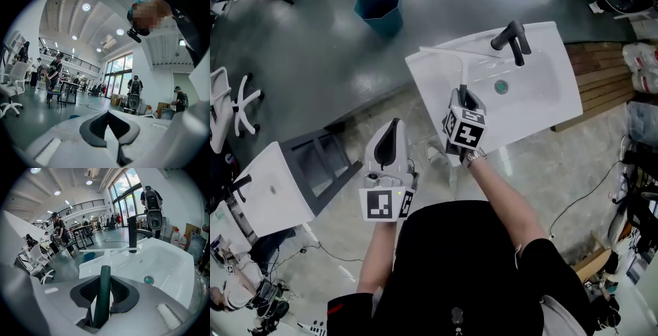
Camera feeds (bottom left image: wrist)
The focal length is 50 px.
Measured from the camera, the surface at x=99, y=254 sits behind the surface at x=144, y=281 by 0.99m.
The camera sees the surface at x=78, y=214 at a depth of 3.78m.
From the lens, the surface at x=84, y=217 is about 2.43m away.
